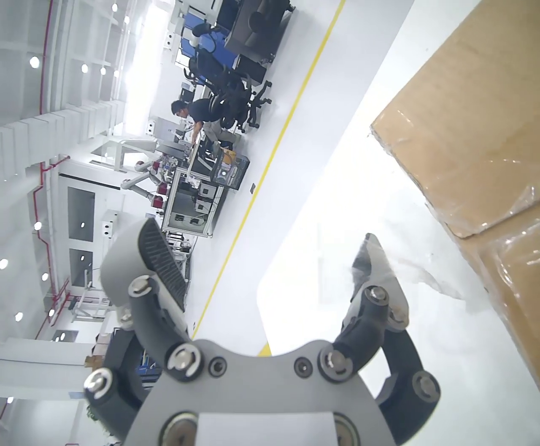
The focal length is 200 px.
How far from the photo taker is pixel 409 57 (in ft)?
1.05

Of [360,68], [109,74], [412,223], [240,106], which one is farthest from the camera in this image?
[109,74]

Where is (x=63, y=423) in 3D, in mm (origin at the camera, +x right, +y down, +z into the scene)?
(-5336, 5258, 4527)

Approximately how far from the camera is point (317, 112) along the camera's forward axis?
1.66m

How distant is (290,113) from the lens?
2.09m

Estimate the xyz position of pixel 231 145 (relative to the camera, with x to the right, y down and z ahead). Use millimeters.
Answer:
(-589, -1501, 3747)

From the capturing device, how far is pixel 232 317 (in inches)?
89.70

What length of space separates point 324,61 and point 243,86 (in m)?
1.29

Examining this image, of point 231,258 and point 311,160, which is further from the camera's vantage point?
point 231,258

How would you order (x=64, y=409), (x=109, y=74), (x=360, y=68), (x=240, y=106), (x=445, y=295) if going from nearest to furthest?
(x=445, y=295) → (x=360, y=68) → (x=240, y=106) → (x=64, y=409) → (x=109, y=74)

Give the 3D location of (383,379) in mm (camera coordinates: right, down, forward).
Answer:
(167, 213, 264)

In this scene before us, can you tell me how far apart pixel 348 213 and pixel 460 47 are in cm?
28.4

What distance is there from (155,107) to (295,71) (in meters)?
6.83

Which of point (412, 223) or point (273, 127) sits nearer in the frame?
point (412, 223)

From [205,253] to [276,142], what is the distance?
2.73 m

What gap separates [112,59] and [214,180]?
23.764 ft

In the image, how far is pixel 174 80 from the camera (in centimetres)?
653.2

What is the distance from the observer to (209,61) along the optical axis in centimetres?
236.7

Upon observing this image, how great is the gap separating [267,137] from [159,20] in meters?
6.52

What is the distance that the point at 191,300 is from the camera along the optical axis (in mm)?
4321

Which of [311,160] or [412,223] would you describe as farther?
[311,160]

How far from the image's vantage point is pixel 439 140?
12.5 cm

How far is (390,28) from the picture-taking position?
1.15 meters
